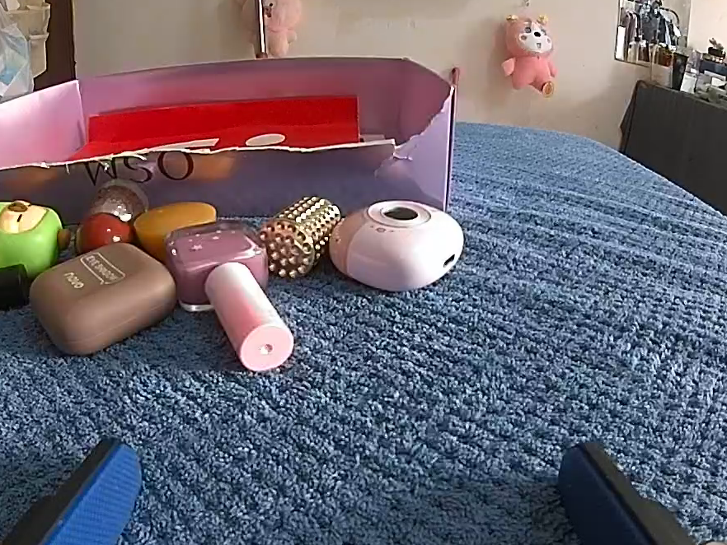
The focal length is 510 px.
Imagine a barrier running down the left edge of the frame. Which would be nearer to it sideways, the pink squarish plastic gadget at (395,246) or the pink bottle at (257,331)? the pink bottle
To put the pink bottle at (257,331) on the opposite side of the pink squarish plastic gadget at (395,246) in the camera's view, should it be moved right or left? right
